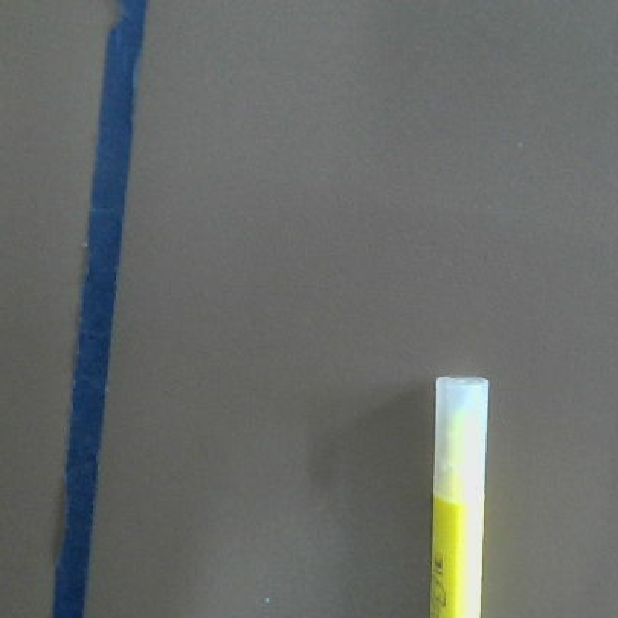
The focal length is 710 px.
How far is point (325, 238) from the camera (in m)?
0.21
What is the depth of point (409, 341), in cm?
21.4
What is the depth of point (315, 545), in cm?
22.2
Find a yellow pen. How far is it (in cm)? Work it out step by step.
Position in the image: (461, 395)
Edges: (432, 553), (481, 555)
Size in the image = sqrt((481 - 432)^2 + (555 - 553)^2) = 49 px
Physical size ≈ 1.5 cm
Distance = focal length * physical size / size in the image = 710 * 1.5 / 49 = 21.7 cm
